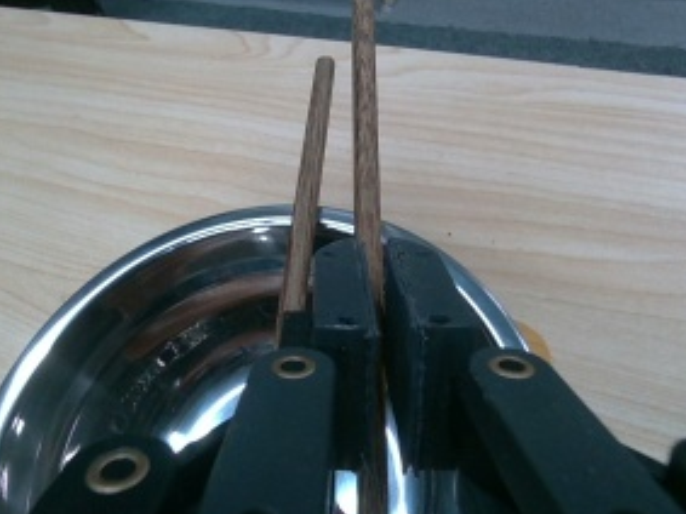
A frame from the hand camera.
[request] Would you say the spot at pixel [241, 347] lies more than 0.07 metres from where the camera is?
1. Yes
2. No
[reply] 1. Yes
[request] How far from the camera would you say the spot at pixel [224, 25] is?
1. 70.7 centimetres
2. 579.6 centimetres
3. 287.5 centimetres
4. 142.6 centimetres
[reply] 4. 142.6 centimetres
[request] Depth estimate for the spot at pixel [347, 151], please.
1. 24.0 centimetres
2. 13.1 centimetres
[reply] 1. 24.0 centimetres
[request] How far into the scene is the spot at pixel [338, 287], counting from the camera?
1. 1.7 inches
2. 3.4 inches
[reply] 2. 3.4 inches
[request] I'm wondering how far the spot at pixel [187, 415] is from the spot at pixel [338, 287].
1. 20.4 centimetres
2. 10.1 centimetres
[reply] 2. 10.1 centimetres
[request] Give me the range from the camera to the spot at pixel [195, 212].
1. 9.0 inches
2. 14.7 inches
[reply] 1. 9.0 inches
